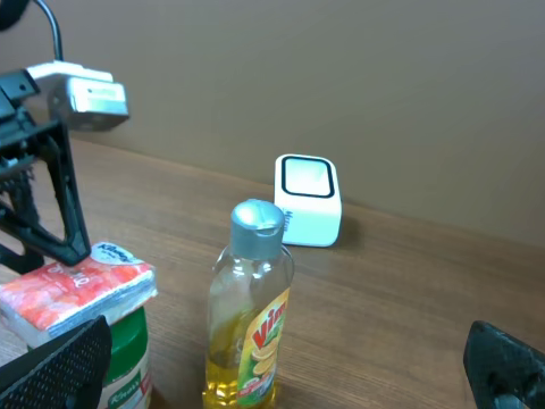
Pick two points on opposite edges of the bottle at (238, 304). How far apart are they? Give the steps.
Real span ≈ 4.6 cm
Endpoints: (209, 301), (285, 311)
Span in the image = √((285 − 209)² + (311 − 301)²) = 77 px
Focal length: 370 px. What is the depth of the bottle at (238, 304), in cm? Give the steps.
Distance = focal length × real span / span in the image = 370 × 4.6 / 77 = 22.1 cm
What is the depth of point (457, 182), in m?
0.57
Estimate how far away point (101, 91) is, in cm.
24.2
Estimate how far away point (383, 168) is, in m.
0.59
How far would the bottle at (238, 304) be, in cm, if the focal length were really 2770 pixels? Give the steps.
Distance = focal length × real span / span in the image = 2770 × 4.6 / 77 = 165.5 cm
